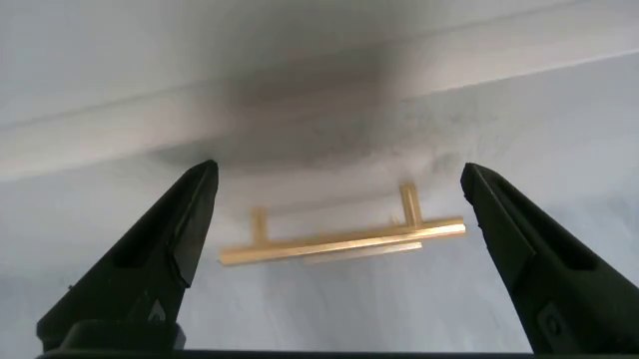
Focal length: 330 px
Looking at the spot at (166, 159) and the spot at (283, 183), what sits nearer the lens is the spot at (166, 159).
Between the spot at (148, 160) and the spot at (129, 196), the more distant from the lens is the spot at (129, 196).
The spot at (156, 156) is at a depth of 13 cm.
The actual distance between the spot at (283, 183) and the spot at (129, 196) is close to 8 cm.
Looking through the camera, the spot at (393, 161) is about 16 cm away.
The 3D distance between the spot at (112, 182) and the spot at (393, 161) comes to 13 cm.
